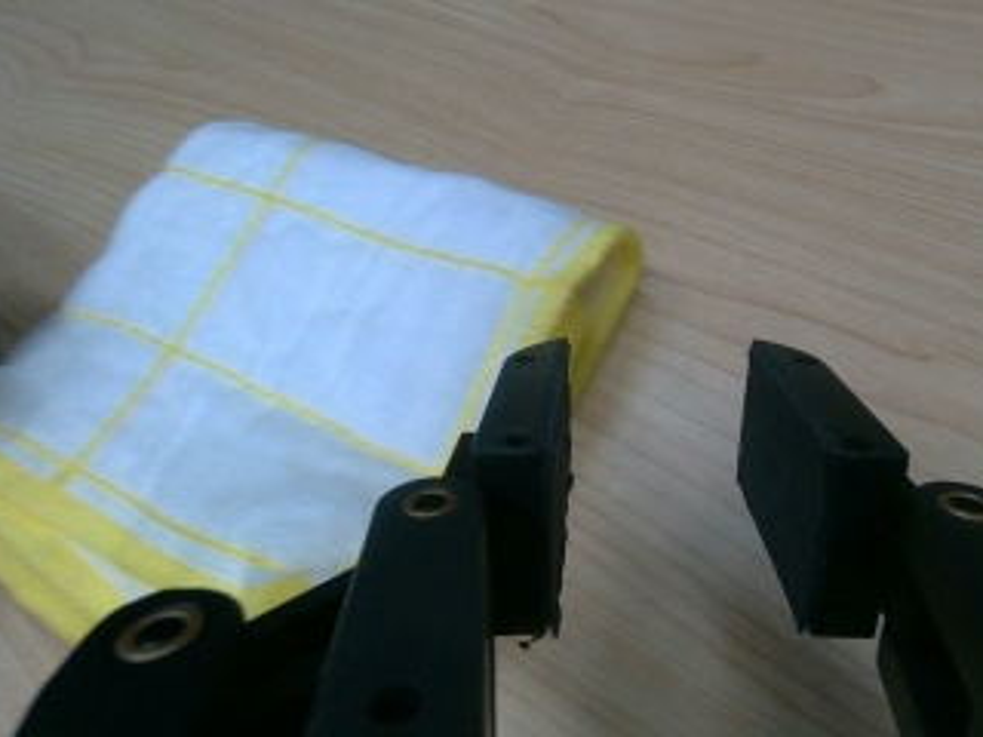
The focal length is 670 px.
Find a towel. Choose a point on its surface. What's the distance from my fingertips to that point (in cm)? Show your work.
Where the fingertips would meet: at (644, 406), depth ~ 11.2 cm
Towel: at (250, 376), depth ~ 15.6 cm
Ahead = object depth - fingertip depth = 15.6 - 11.2 = 4.4 cm
Right of the fingertips ~ -8.9 cm
Down from the fingertips ~ -0.5 cm
Straight-line distance = sqrt(ahead**2 + right**2 + down**2) = sqrt(4.4**2 + (-8.9)**2 + (-0.5)**2) = 9.9 cm
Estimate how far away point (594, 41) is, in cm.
25.2
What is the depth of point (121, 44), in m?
0.312
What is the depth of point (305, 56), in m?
0.279
